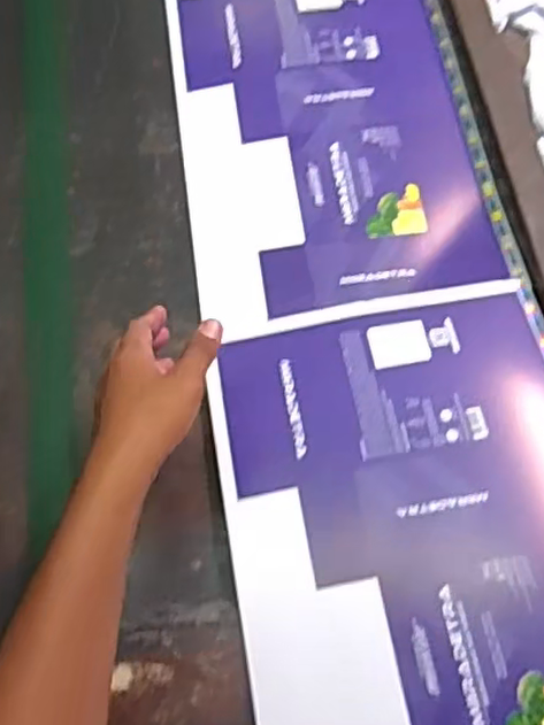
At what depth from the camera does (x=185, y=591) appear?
573 millimetres

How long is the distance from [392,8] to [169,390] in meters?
0.541

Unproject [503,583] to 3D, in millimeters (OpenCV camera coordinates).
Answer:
(166, 159, 515)

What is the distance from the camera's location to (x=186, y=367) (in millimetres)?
504

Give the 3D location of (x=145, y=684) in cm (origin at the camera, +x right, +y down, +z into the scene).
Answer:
(-9.1, 23.3, 52.1)

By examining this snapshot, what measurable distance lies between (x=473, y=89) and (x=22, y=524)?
23.33 inches

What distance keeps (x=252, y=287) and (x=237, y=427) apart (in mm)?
141

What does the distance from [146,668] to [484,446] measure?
30.4 centimetres

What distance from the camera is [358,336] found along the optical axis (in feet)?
2.035

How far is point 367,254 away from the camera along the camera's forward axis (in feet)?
2.228

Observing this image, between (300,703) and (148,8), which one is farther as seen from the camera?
(148,8)

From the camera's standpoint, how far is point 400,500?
552 mm

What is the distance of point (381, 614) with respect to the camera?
51.5 cm

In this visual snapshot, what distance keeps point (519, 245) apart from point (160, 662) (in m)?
0.467

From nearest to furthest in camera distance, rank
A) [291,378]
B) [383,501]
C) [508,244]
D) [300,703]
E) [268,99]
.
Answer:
[300,703] → [383,501] → [291,378] → [508,244] → [268,99]

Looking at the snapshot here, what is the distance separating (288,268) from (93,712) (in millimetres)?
406

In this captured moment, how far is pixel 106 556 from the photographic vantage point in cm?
43.3

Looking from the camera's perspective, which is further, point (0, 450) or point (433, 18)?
point (433, 18)

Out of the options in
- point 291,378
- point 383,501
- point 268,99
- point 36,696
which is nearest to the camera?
point 36,696

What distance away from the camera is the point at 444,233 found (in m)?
0.684

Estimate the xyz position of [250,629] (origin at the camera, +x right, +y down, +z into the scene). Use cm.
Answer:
(-1.5, 19.4, 52.3)

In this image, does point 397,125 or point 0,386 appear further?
point 397,125

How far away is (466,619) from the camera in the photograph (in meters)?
0.507
